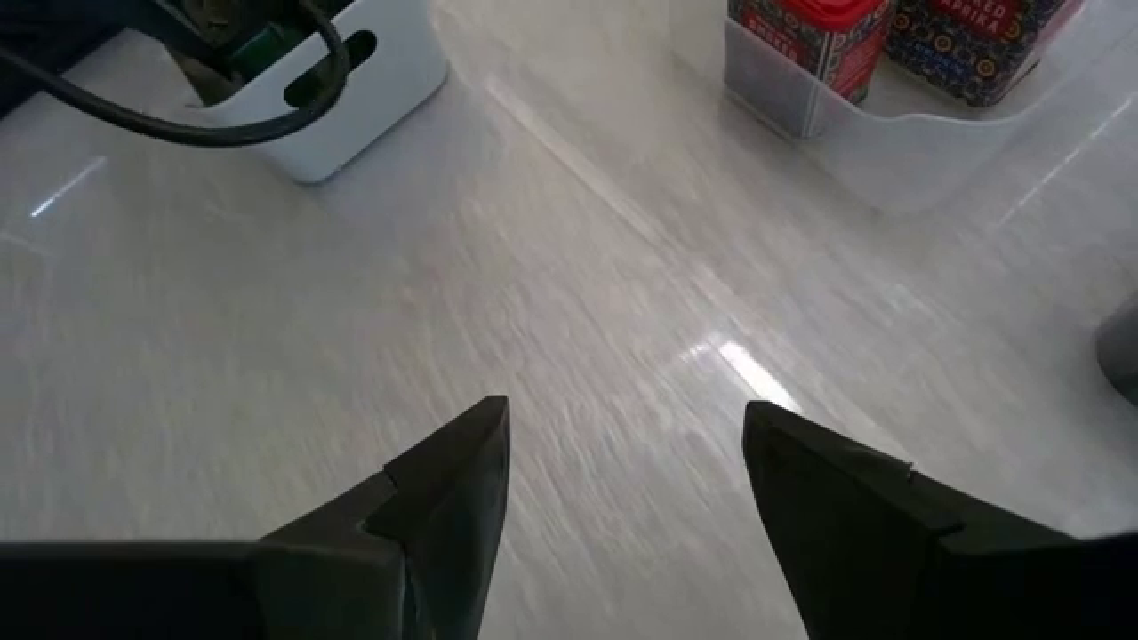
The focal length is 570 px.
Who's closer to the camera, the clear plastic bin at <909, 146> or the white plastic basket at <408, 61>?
The clear plastic bin, it seems.
